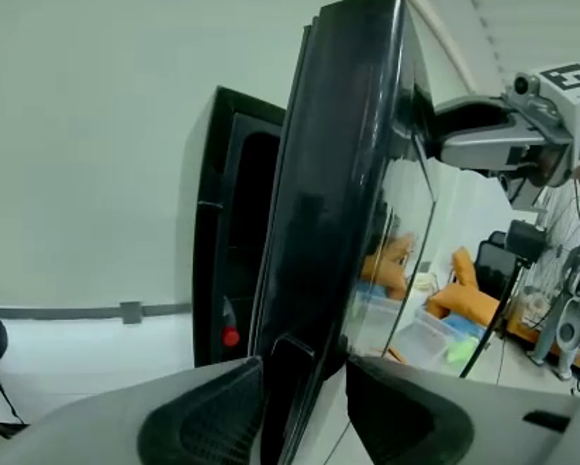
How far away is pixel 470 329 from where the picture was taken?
1.280 meters

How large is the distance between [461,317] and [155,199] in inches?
83.73

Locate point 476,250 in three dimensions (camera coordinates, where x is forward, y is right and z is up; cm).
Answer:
(205.4, 223.8, -16.9)

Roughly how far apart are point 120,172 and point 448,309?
2.261m

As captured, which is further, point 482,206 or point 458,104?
point 482,206

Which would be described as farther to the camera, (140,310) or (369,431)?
(140,310)

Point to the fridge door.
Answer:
(335, 174)

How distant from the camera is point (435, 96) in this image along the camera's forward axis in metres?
1.350

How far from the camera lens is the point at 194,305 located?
20.8 cm

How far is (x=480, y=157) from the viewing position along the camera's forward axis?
0.137 m

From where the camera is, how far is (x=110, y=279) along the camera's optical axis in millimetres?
632

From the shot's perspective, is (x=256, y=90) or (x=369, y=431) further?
(x=256, y=90)

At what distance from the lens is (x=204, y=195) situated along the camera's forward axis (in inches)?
7.48

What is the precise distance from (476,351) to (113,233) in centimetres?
169.6

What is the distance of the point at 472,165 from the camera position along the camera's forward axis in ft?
0.471

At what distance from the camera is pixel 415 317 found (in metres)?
1.572

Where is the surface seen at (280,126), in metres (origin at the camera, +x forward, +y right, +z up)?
(0.213, -0.010, 0.111)

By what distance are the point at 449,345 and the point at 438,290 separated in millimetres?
593
